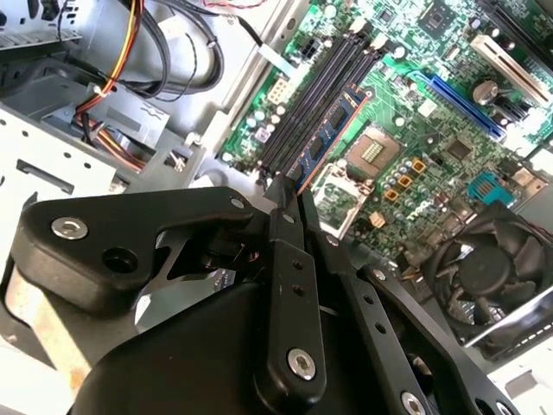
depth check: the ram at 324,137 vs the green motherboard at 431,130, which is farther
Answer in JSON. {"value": "green motherboard"}
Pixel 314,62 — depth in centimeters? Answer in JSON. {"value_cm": 27.8}
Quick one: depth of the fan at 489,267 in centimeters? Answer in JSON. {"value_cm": 26.5}
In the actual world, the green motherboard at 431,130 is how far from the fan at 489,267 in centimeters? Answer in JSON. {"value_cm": 12.7}
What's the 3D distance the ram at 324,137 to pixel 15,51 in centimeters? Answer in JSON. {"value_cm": 19.7}
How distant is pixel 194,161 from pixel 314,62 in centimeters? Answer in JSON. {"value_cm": 12.8}
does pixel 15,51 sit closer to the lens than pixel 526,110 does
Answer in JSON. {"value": true}
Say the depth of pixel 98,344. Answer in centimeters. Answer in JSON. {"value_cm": 6.2}
